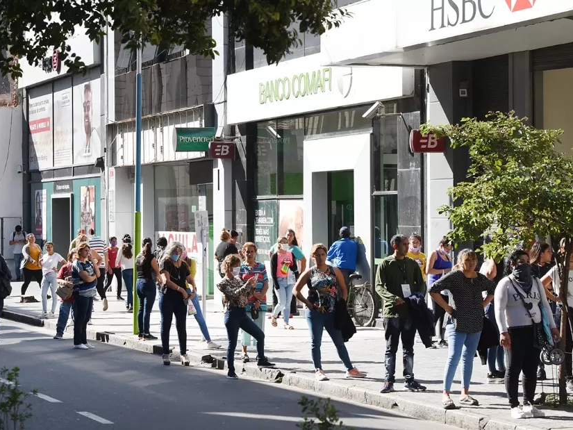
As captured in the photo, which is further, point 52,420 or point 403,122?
point 403,122

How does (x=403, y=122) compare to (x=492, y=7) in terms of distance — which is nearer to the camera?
(x=492, y=7)

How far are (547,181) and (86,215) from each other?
78.5 ft

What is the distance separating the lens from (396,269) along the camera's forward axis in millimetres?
11726

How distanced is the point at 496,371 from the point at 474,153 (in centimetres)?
322

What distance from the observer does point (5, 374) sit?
13779 mm

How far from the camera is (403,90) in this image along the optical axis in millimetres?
17836

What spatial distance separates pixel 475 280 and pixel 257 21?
3.49 metres

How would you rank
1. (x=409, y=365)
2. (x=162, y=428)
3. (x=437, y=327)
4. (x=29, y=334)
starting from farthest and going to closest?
(x=29, y=334), (x=437, y=327), (x=409, y=365), (x=162, y=428)

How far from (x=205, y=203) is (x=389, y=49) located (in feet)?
37.6

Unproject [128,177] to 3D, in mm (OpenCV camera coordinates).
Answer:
(-4652, -1106, 30137)

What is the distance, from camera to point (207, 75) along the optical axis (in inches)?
980

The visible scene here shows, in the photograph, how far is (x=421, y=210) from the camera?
17793mm

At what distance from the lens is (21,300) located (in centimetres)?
2613

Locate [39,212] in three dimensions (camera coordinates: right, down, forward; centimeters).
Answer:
(-893, -8, 3684)

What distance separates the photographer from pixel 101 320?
69.9ft

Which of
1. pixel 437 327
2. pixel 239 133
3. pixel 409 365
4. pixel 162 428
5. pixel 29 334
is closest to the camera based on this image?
pixel 162 428

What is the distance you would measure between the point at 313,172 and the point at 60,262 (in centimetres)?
573

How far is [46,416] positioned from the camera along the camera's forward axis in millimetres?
10512

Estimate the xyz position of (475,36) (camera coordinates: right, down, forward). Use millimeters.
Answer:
(2581, -2439, 14014)

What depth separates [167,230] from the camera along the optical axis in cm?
2820

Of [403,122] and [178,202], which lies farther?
[178,202]

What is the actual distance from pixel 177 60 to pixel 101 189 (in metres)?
6.50
